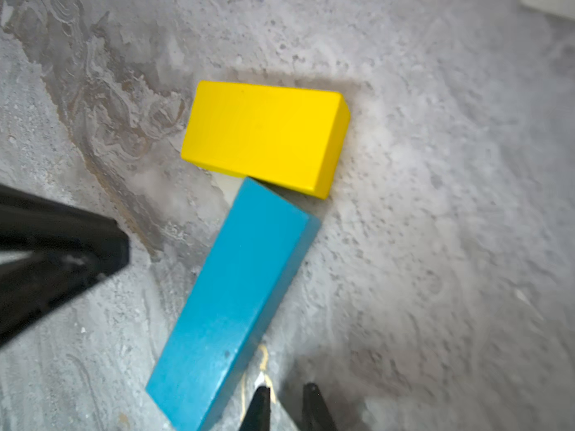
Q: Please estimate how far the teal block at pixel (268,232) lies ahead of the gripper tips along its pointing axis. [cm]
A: 2.0 centimeters
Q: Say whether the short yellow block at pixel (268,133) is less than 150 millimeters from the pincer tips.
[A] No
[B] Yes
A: B
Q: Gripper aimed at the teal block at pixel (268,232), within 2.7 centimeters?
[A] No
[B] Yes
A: A
